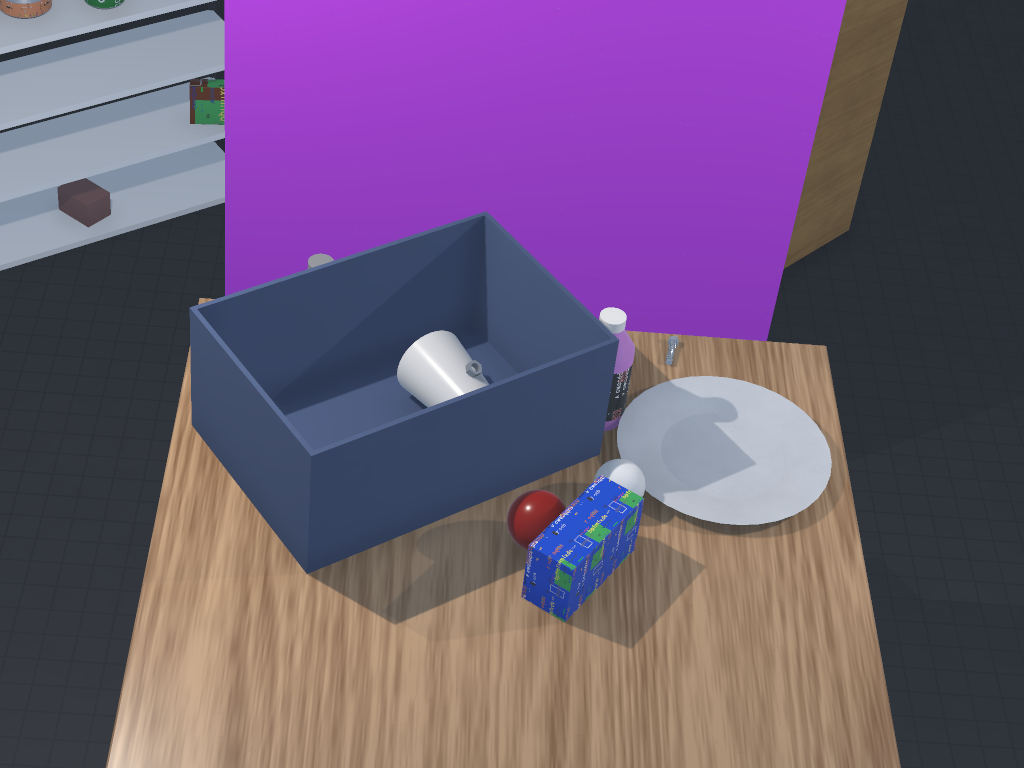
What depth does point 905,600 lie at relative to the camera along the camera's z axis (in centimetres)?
298.3

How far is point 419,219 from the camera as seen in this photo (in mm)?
2729

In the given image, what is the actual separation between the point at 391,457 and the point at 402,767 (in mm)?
322

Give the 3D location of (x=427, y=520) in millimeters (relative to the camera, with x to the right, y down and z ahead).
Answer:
(-91, 147, 2117)

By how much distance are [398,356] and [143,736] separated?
2.027ft

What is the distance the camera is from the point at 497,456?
2.120 meters

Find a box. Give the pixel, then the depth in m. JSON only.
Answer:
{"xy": [582, 548], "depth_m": 2.006}

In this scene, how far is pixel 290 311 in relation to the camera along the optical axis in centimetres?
217.6

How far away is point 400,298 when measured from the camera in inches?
89.32

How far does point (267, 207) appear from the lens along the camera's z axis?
8.915 ft

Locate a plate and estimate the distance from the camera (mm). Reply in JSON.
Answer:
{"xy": [725, 450], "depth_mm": 2250}

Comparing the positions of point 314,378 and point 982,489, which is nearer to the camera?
point 314,378

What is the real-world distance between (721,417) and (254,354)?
21.47 inches

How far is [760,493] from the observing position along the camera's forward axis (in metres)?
2.202

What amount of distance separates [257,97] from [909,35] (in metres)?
2.073

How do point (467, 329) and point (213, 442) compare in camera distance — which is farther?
point (467, 329)

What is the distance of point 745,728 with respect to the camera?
1.952 metres

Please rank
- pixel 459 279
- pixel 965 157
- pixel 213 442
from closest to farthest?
pixel 213 442 → pixel 459 279 → pixel 965 157

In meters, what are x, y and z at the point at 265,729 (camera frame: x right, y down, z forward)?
(-0.237, 0.333, 1.895)
